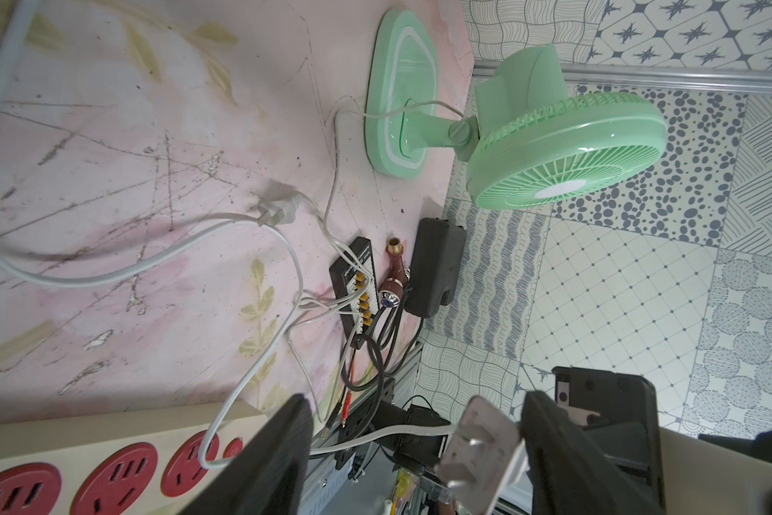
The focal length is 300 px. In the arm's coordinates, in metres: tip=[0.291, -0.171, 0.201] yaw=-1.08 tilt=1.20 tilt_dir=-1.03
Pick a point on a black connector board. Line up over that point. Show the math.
Black connector board: at (347, 279)
Where the gripper would land: (94, 289)
Gap right in the picture: about 0.202 m
Gap up in the picture: about -0.109 m (measured in the arm's xy plane; from this camera angle, the point appears above the landing spot)
Picture right, in the arm's axes = (cos(yaw), sin(yaw)) = (cos(-1.08), sin(-1.08)) = (0.471, -0.882)
Picture up, in the arm's axes = (-sin(yaw), cos(yaw)) = (0.882, 0.471)
Move = gap right * picture right + gap up * picture up = 0.202 * (0.471, -0.882) + (-0.109) * (0.882, 0.471) = (-0.001, -0.230) m
New position = tip + move = (0.291, -0.171) + (-0.001, -0.230) = (0.290, -0.401) m
Distance to move = sqrt((-0.001)^2 + (-0.230)^2) = 0.230 m
Lined up already (within 0.02 m)? 0.230 >= 0.02, so no
